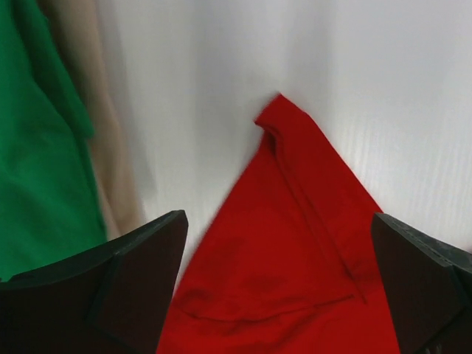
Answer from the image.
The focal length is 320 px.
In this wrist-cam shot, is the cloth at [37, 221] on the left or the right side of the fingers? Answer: left
